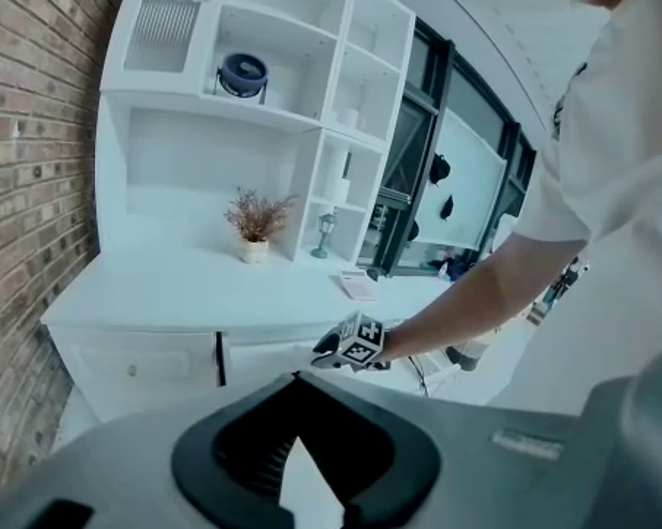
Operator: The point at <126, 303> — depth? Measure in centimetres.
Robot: 36.5 cm.
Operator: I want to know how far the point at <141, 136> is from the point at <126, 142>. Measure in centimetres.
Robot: 6.7 cm.
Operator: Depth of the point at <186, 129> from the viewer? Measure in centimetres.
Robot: 66.7 cm.
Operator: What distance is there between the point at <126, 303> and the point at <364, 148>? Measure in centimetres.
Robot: 94.5 cm.
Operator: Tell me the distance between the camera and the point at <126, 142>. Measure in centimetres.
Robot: 53.8 cm.
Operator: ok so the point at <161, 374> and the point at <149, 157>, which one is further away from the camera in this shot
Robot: The point at <149, 157>.
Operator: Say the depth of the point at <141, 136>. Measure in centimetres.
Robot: 58.5 cm.
